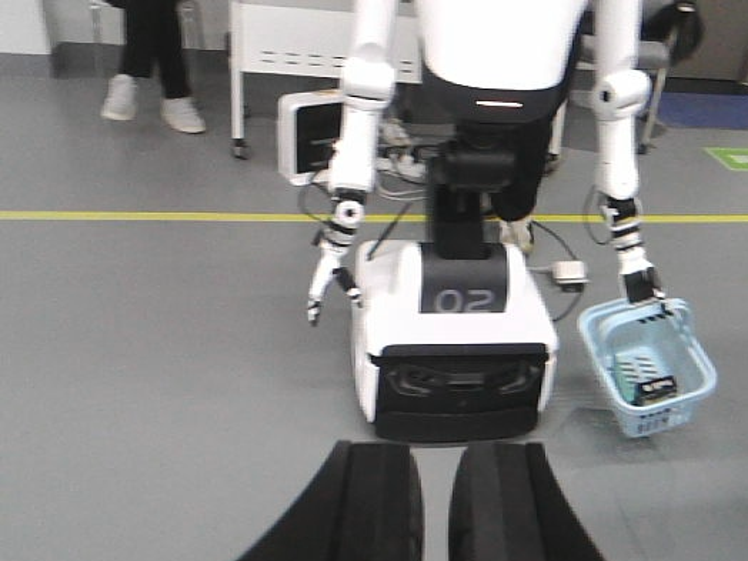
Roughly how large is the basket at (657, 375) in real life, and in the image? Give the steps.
Actual span ~ 30.2 cm
Endpoints: (626, 300), (678, 424)
Span in pixels = sqrt((678 - 626)**2 + (424 - 300)**2) = 134 px
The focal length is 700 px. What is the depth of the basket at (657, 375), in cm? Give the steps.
Depth = focal length * actual span / span in pixels = 700 * 30.2 / 134 = 157.8 cm
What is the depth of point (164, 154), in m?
2.919
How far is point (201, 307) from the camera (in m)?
2.053
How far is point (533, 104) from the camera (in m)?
1.293
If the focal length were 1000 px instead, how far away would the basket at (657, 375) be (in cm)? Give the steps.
Depth = focal length * actual span / span in pixels = 1000 * 30.2 / 134 = 225.4 cm
